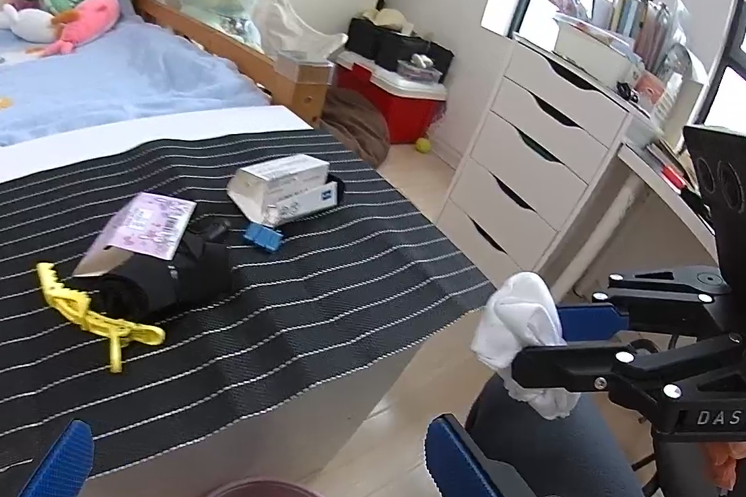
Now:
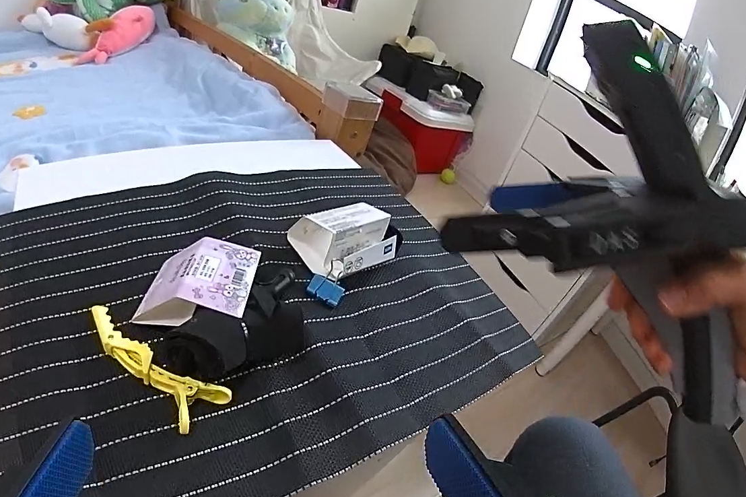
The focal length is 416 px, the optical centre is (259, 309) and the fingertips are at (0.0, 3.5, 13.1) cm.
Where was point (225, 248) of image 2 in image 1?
[159, 201]
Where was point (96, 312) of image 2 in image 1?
[41, 268]
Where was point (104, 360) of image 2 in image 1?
[48, 312]
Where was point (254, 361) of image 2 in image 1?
[186, 303]
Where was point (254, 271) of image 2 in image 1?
[186, 219]
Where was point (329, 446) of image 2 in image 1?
[261, 382]
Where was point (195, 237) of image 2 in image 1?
[135, 195]
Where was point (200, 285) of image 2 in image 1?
[131, 233]
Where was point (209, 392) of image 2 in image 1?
[141, 333]
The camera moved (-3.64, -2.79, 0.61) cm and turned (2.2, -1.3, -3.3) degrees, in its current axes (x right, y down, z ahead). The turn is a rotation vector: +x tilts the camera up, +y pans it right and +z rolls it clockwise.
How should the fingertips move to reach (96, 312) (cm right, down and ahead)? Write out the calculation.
Match in image 1: (41, 268)
Lens distortion: too large to triangulate
Depth by eye ~ 25.2 cm
Right of the camera ~ -10.4 cm
Down from the camera ~ 0.2 cm
From the fingertips = (right, down, depth) - fingertips = (-10.4, 0.2, 25.2) - (0.0, 3.5, 13.1) = (-10.4, -3.3, 12.1) cm
Between the fingers? no
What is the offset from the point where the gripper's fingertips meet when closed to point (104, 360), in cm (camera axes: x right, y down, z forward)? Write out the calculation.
Match in image 1: (48, 312)
Lens distortion: too large to triangulate
Depth by eye ~ 24.3 cm
Right of the camera ~ -9.6 cm
Down from the camera ~ 3.2 cm
From the fingertips = (right, down, depth) - fingertips = (-9.6, 3.2, 24.3) - (0.0, 3.5, 13.1) = (-9.6, -0.3, 11.2) cm
Between the fingers? no
